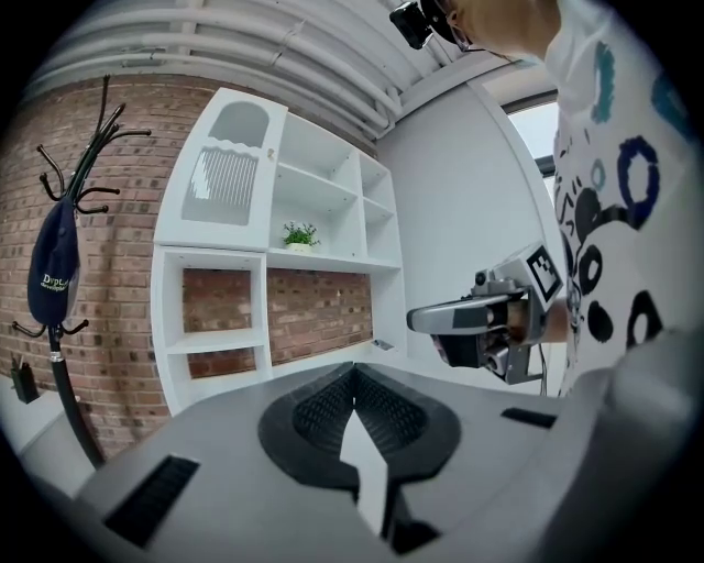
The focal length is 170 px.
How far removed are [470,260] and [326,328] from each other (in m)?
0.947

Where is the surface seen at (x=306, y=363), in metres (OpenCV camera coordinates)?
(-0.217, 0.395, 0.726)

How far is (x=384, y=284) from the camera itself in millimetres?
988

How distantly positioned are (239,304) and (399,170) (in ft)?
4.964

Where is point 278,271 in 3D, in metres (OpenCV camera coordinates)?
(-0.347, -0.044, 0.749)

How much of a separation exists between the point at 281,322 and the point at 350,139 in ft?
5.141

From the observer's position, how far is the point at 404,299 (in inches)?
35.07

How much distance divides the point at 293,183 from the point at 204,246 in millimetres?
420

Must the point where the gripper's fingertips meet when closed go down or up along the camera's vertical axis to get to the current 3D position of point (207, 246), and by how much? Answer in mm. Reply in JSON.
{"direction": "up", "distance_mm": 138}

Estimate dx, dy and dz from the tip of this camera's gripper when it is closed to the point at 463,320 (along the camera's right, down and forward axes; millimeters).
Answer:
(102, -14, 34)

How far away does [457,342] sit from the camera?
0.593 feet

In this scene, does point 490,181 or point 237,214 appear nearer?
point 237,214

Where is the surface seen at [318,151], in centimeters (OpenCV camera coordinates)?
(-18.0, -69.1, 74.8)

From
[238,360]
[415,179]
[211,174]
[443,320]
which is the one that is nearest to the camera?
[443,320]

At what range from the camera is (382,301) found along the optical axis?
39.32 inches

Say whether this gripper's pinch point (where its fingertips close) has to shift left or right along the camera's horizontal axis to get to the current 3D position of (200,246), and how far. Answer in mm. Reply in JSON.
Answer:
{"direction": "left", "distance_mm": 384}

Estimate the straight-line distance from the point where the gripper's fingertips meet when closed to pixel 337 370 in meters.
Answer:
0.021

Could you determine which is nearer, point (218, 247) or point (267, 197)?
point (218, 247)

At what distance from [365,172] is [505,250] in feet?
3.099

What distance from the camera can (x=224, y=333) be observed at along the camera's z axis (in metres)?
0.482

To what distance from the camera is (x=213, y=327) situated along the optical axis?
0.538 m

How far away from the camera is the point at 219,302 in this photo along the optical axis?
0.563 metres

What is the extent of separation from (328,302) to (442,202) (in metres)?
1.010

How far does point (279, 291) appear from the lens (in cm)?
74.4

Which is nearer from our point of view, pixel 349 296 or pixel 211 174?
pixel 211 174

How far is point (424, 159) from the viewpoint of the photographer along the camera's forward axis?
3.551 feet

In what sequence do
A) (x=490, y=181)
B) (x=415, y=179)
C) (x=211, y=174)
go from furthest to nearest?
(x=415, y=179) → (x=490, y=181) → (x=211, y=174)
